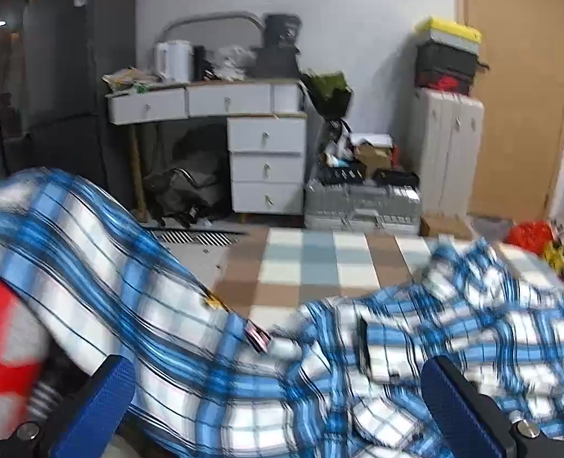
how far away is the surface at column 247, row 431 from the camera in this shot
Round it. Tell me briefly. The camera is separated from the surface at column 247, row 431 by 0.26m.
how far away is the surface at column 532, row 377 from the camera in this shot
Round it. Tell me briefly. The camera is separated from the surface at column 532, row 377 by 0.30m.
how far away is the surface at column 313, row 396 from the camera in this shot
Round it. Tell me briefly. The camera is separated from the surface at column 313, row 396 by 0.30m.
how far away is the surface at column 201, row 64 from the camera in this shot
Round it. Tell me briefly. The camera is separated from the surface at column 201, row 64 by 1.33m.
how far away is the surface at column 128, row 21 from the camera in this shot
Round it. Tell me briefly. The camera is separated from the surface at column 128, row 21 by 1.49m.
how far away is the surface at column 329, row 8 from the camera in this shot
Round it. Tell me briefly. The camera is separated from the surface at column 329, row 8 by 1.51m.
